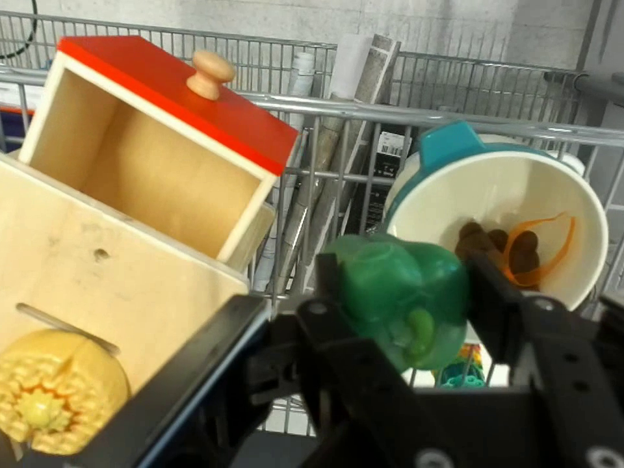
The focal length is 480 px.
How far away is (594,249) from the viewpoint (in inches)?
10.57

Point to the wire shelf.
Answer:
(348, 112)

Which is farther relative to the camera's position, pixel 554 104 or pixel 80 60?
pixel 554 104

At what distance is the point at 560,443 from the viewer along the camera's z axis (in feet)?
0.237

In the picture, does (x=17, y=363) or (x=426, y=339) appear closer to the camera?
(x=426, y=339)

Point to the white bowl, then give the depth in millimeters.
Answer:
[537, 178], 292 millimeters

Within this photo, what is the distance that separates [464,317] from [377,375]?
0.069m

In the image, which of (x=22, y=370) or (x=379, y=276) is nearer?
(x=379, y=276)

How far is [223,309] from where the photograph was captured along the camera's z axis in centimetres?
12.3

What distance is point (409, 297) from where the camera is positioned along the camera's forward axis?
0.141 m

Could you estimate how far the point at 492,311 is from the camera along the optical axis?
14.1cm

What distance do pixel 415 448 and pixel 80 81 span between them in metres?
0.235

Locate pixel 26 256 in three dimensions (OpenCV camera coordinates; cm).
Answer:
(-14.1, 1.1, 23.9)

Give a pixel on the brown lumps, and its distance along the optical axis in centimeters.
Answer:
(525, 252), 29.9 centimeters

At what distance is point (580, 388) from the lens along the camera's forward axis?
8.6 cm

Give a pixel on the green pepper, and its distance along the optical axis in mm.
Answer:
[396, 279], 140 mm

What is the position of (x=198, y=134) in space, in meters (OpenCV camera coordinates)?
(-0.052, -0.046, 0.221)

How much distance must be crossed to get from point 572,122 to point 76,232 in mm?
882

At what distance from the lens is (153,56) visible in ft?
0.851

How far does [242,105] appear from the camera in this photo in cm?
28.1

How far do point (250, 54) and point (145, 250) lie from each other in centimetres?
73.7
